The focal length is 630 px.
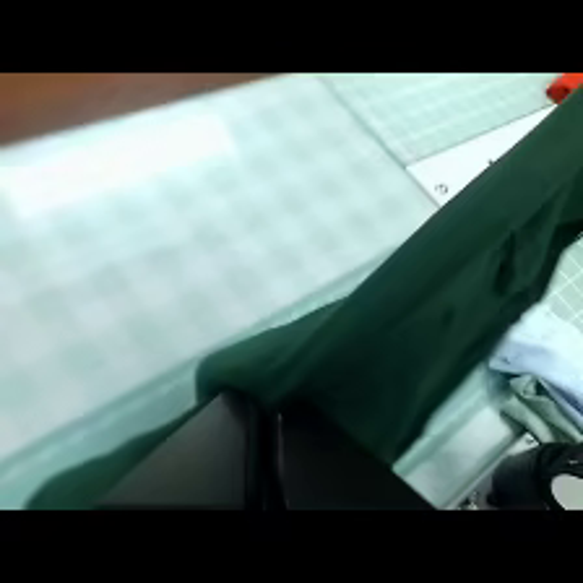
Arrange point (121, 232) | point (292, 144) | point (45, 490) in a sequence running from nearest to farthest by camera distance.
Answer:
point (45, 490), point (121, 232), point (292, 144)

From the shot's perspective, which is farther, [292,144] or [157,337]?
[292,144]

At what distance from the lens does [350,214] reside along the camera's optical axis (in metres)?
0.931

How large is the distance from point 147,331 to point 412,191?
1.695 ft

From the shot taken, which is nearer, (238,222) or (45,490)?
(45,490)

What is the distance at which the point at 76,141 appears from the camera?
0.822 meters

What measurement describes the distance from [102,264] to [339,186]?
394mm

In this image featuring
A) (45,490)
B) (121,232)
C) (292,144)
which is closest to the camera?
(45,490)

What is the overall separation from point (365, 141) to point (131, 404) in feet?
1.978

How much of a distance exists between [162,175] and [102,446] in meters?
0.380

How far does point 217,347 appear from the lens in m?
0.741

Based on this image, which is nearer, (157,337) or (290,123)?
(157,337)

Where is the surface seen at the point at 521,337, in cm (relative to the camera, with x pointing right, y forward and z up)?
(34.5, 86.3, -4.9)

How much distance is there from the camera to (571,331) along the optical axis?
0.918m

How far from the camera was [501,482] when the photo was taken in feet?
2.445

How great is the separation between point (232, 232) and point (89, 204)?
0.186 meters

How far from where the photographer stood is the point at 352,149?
1010 millimetres

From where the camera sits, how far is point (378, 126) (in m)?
1.064

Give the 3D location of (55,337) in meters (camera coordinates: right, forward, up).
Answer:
(-0.233, 0.676, -0.038)

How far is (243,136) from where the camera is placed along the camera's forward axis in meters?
0.937

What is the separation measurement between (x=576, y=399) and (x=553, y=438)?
61mm

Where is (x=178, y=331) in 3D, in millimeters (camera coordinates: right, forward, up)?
(-109, 732, -35)

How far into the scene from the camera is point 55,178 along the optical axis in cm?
78.2
